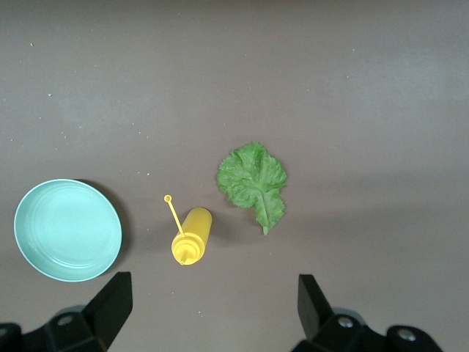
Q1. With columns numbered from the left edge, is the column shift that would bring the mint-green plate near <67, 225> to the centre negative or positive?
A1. positive

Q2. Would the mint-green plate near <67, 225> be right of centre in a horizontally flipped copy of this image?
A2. yes

